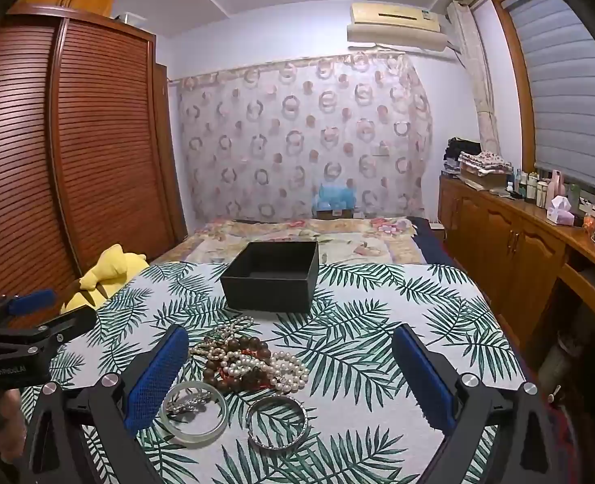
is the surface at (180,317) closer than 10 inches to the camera Nope.
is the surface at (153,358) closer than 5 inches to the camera Yep.
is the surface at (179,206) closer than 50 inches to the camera Nope.
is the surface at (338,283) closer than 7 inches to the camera Nope.
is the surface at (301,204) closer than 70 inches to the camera Nope.
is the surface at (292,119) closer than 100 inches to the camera Yep.
